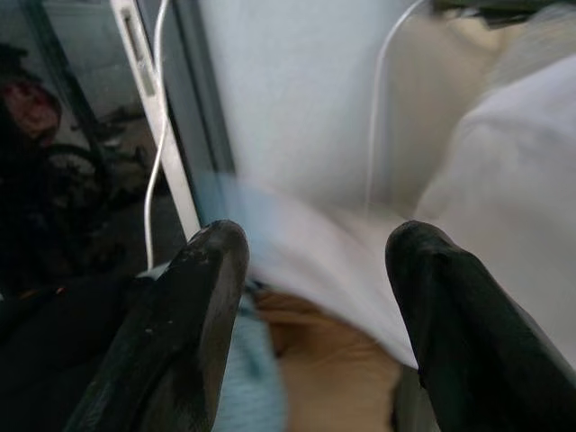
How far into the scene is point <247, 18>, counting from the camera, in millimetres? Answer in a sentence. The depth of point <247, 18> is 621 millimetres.
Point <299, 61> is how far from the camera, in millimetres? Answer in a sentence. Seen from the camera, point <299, 61> lies at a depth of 655 millimetres.
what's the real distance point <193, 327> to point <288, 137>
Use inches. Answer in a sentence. Going straight from point <193, 327> to point <288, 137> covers 27.5 inches.
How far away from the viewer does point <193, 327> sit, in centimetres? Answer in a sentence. Seen from the camera, point <193, 327> lies at a depth of 6.0 centimetres.
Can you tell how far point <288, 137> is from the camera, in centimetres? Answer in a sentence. Along the camera's viewing axis, point <288, 137> is 73.7 centimetres out.
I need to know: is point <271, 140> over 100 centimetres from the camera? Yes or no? No.
